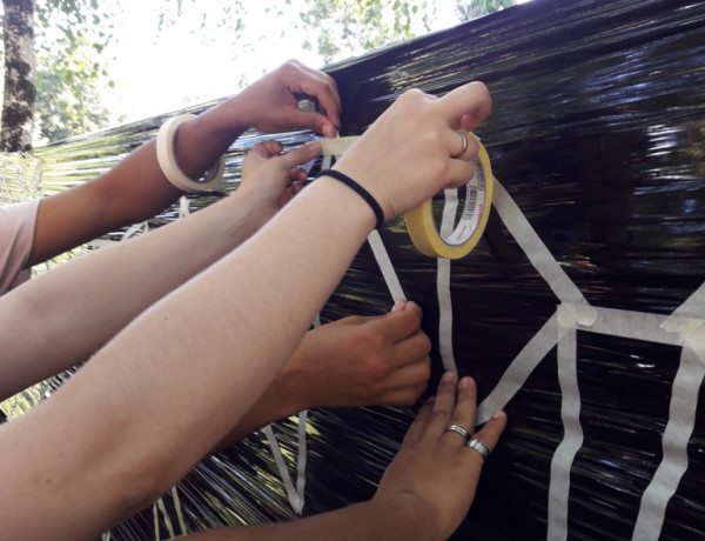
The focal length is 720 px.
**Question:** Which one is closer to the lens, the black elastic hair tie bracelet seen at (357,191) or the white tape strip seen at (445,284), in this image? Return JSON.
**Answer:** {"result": "black elastic hair tie bracelet"}

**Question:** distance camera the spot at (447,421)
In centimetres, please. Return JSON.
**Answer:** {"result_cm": 78}

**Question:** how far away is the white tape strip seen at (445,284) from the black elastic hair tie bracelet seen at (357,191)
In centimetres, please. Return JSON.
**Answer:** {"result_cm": 24}

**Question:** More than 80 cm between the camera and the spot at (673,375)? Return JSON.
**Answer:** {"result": false}

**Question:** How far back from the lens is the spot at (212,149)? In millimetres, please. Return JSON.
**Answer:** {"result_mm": 960}

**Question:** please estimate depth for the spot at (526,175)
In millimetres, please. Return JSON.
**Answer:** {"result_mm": 698}

